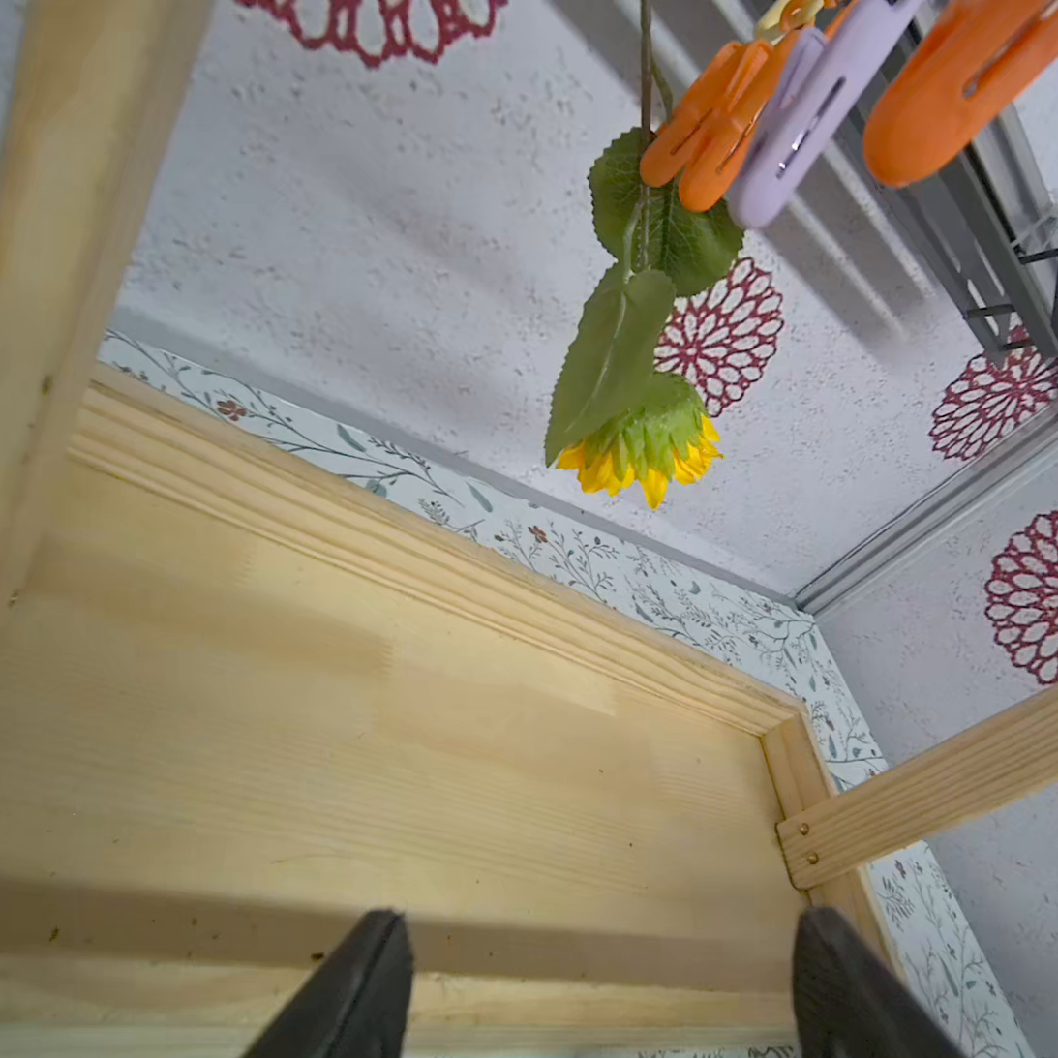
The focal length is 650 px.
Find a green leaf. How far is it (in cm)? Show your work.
Location: (696, 244)
Endpoints: (593, 164), (723, 276)
Size in the image = sqrt((723 - 593)**2 + (276 - 164)**2) = 172 px
Real size ~ 6.8 cm
Distance = focal length * real size / size in the image = 650 * 6.8 / 172 = 25.7 cm
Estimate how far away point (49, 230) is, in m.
0.131
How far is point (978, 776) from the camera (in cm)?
43.1
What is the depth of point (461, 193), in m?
0.417
